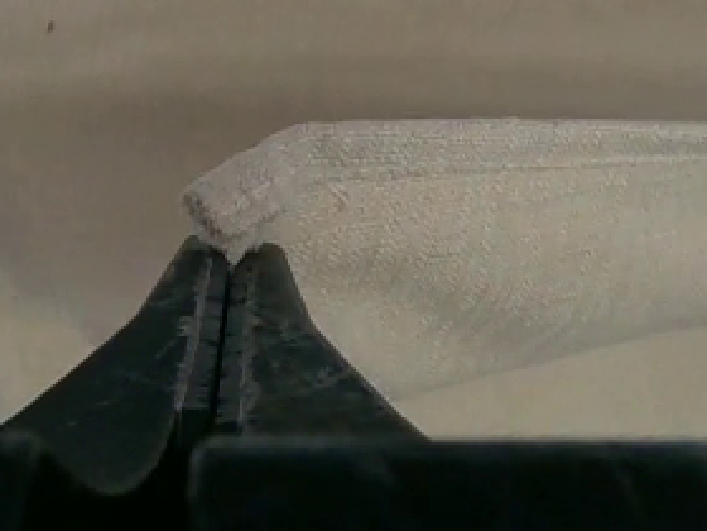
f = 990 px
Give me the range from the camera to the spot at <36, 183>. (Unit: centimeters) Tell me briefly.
The camera sees the spot at <36, 183> at a depth of 27.1 centimeters.
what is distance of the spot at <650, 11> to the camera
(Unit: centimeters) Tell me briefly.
From the lens, the spot at <650, 11> is about 35.1 centimeters away.
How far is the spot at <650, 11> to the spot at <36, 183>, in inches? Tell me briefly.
The Euclidean distance from the spot at <650, 11> to the spot at <36, 183> measures 8.7 inches.
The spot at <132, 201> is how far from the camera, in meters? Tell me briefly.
The spot at <132, 201> is at a depth of 0.284 meters.
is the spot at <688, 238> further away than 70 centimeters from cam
No
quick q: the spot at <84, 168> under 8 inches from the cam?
No
